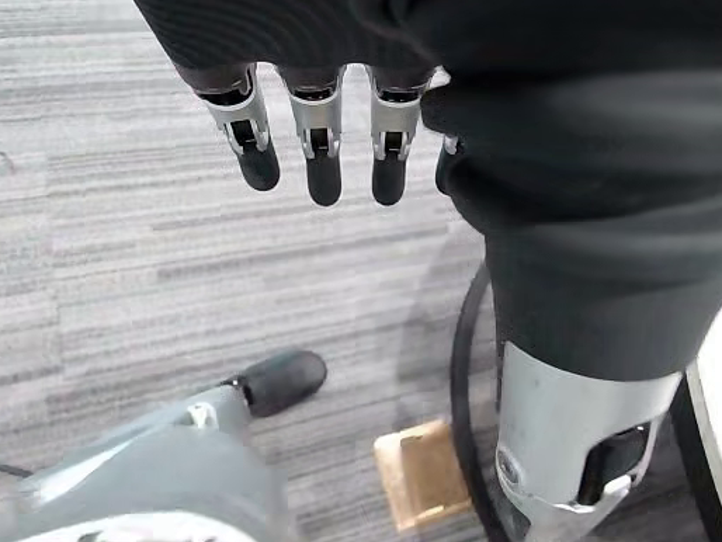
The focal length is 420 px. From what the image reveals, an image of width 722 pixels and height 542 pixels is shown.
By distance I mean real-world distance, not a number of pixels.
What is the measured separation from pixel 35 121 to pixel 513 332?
0.725m

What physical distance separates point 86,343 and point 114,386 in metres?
0.064

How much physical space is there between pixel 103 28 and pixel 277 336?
1.730ft

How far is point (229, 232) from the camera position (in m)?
0.589

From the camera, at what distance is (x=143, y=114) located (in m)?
0.626

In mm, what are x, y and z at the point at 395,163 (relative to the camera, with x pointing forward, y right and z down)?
(187, 15, -46)

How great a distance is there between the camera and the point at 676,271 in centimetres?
6.1

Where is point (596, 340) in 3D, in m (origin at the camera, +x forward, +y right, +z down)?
(0.072, 0.041, 0.012)

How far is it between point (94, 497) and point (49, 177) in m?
0.537

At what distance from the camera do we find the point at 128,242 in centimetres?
56.3

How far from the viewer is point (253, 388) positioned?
19.14 inches

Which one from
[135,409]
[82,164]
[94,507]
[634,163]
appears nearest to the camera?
[634,163]

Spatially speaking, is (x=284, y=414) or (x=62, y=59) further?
(x=62, y=59)

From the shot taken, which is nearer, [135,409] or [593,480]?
[593,480]

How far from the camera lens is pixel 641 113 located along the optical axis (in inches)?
1.97

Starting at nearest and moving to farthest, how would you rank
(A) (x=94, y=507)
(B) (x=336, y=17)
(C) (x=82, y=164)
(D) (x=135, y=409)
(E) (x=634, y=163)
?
(E) (x=634, y=163) → (B) (x=336, y=17) → (A) (x=94, y=507) → (D) (x=135, y=409) → (C) (x=82, y=164)

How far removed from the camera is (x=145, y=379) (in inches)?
20.14

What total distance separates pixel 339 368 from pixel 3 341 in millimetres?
396

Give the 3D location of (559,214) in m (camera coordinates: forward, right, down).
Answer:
(0.064, 0.030, -0.008)

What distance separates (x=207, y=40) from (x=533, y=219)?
75mm

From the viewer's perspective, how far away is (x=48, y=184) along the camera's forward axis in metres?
0.571

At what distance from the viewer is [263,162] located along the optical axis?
0.578 feet

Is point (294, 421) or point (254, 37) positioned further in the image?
point (294, 421)
